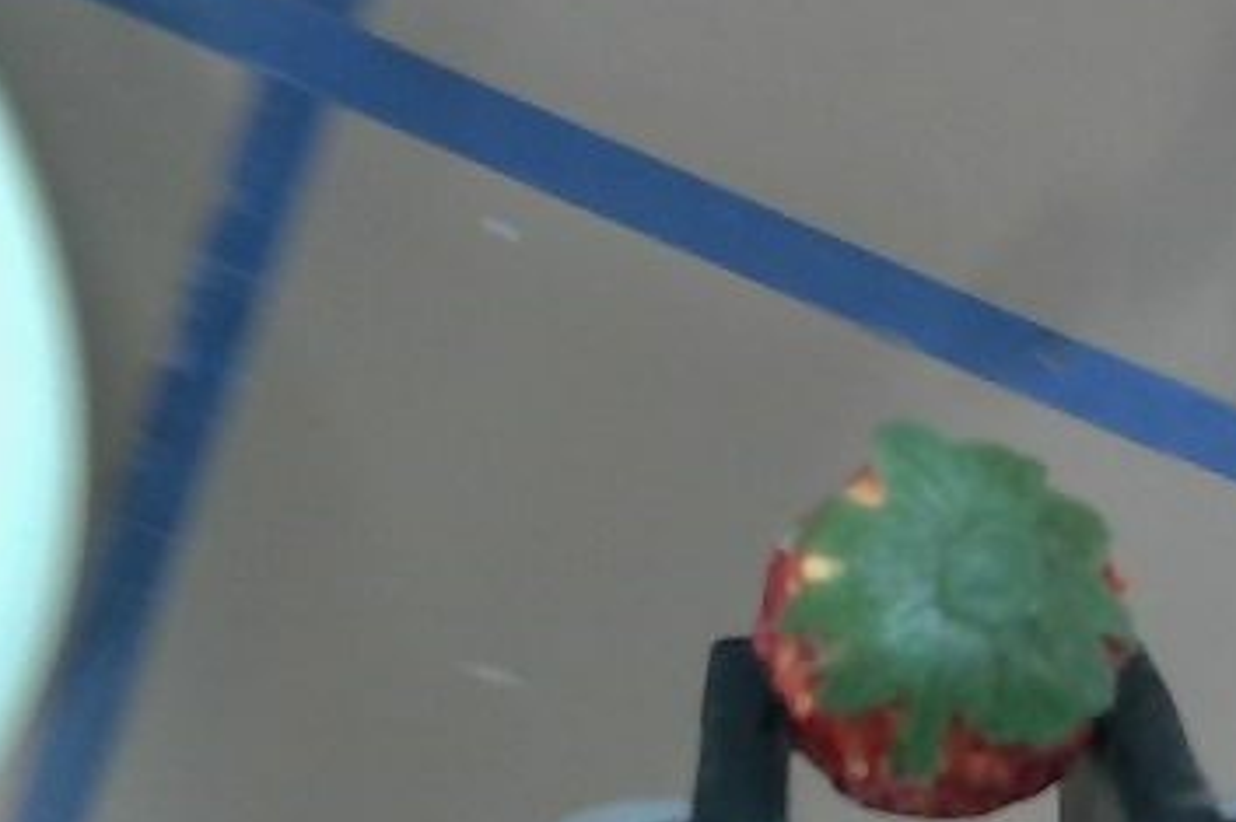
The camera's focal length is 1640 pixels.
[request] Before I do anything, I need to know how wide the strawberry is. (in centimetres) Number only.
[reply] 3.0
